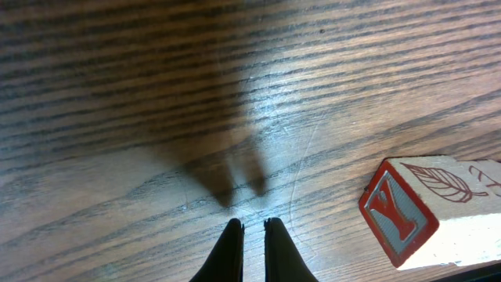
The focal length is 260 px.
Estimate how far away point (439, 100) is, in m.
0.08
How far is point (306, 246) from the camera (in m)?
0.13
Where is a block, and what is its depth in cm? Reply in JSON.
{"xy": [430, 208], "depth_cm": 8.0}
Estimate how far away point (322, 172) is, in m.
0.10
